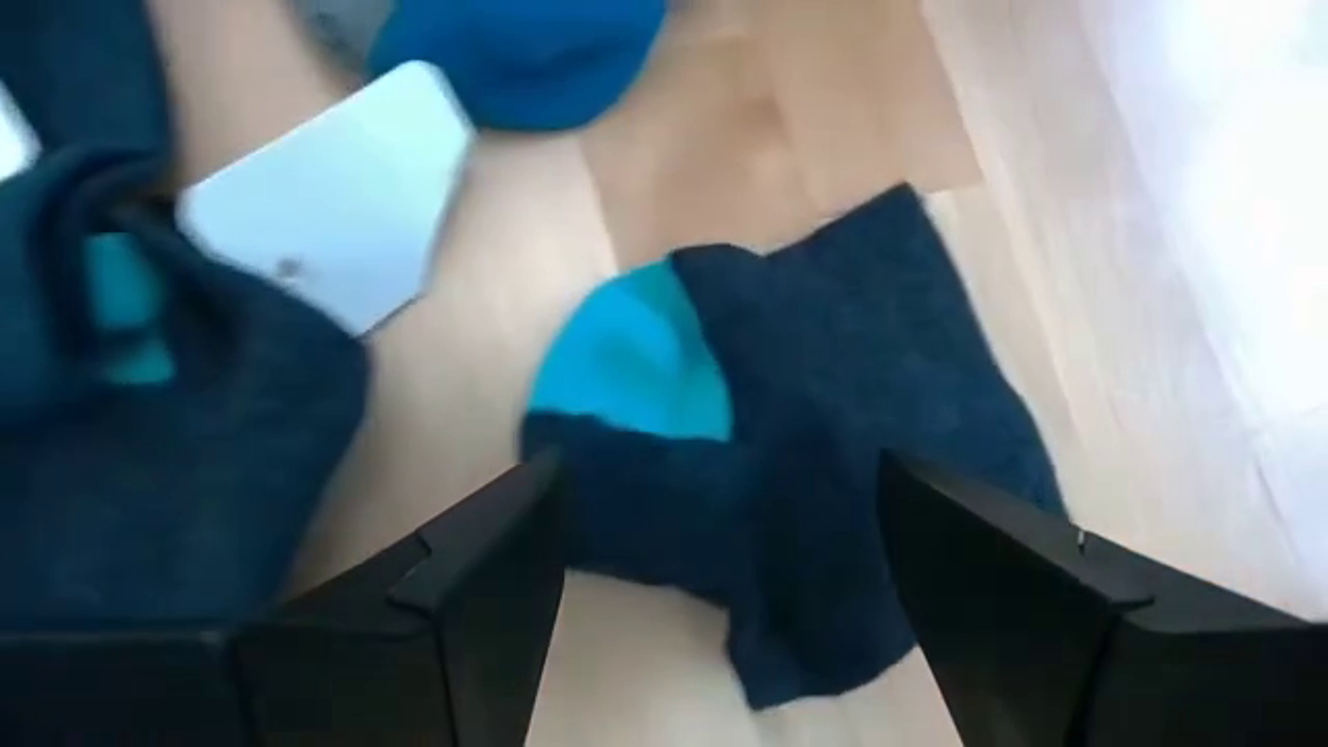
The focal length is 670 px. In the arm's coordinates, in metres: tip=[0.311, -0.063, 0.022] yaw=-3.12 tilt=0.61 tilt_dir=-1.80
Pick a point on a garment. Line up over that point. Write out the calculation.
Garment: at (731, 517)
Spot straight below the gripper: (698, 497)
Gap right in the image ≈ 0.007 m
Gap up in the image ≈ -0.003 m
Image right, in the arm's axes = (cos(yaw), sin(yaw)) = (cos(-3.12), sin(-3.12)) = (-1.000, -0.022)
Image up, in the arm's axes = (-sin(yaw), cos(yaw)) = (0.022, -1.000)
Move = gap right * image right + gap up * image up = 0.007 * (-1.000, -0.022) + (-0.003) * (0.022, -1.000) = (-0.007, 0.003) m
Goal = tip + move = (0.311, -0.063) + (-0.007, 0.003) = (0.304, -0.060) m
Distance to move = sqrt((-0.007)^2 + 0.003^2) = 0.008 m
Already lined up (within 0.02 m)? 0.008 < 0.02, so yes
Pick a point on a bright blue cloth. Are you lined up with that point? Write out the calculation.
Bright blue cloth: at (629, 372)
Spot straight below the gripper: (698, 497)
Gap right in the image ≈ -0.013 m
Gap up in the image ≈ 0.025 m
Image right, in the arm's axes = (cos(yaw), sin(yaw)) = (cos(-3.12), sin(-3.12)) = (-1.000, -0.022)
Image up, in the arm's axes = (-sin(yaw), cos(yaw)) = (0.022, -1.000)
Move = gap right * image right + gap up * image up = -0.013 * (-1.000, -0.022) + 0.025 * (0.022, -1.000) = (0.014, -0.025) m
Goal = tip + move = (0.311, -0.063) + (0.014, -0.025) = (0.325, -0.088) m
Distance to move = sqrt(0.014^2 + (-0.025)^2) = 0.029 m
Lined up (within 0.02 m)? 0.029 >= 0.02, so no
